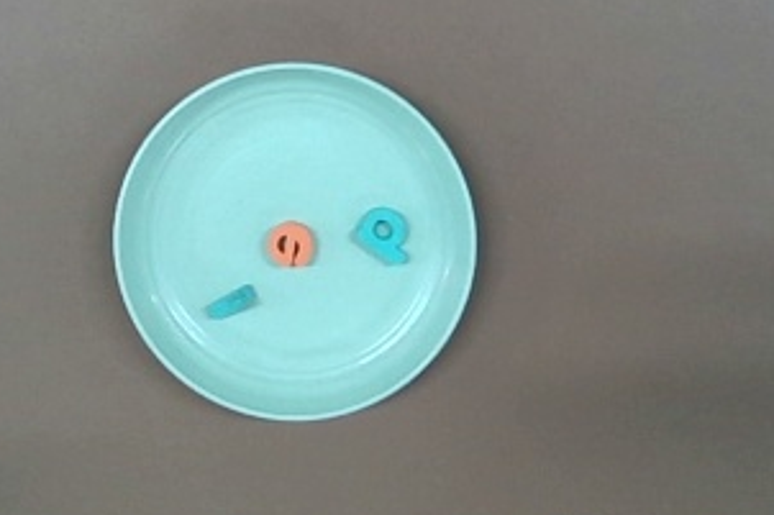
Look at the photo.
Find the true width of the blue plate seen at (280, 142).
Answer: 0.199 meters.
